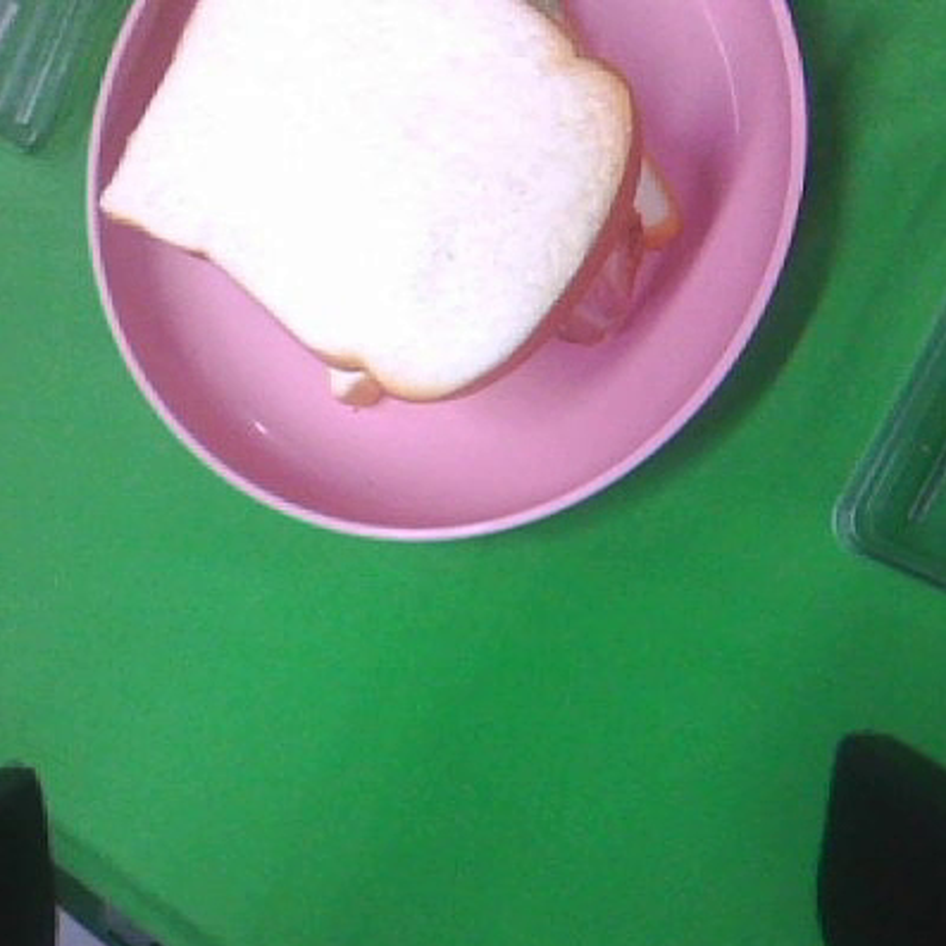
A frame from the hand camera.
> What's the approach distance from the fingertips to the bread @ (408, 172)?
About 21.4 cm
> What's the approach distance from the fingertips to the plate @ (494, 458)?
About 22.5 cm
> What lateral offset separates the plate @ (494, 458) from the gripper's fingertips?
Right by 2.7 cm
